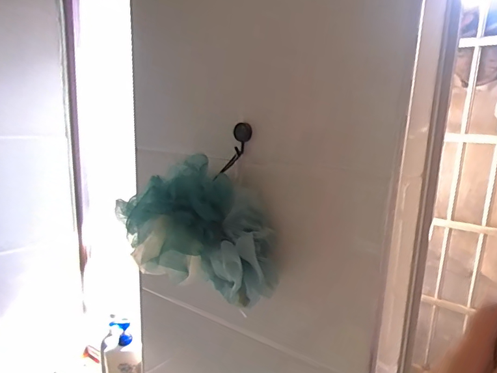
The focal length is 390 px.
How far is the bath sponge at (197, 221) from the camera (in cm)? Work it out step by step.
Edges: (170, 170), (248, 308)
Actual span ~ 22.9 cm
Span in pixels = sqrt((248 - 170)**2 + (308 - 170)**2) = 159 px
Distance = focal length * actual span / span in pixels = 390 * 22.9 / 159 = 56.2 cm
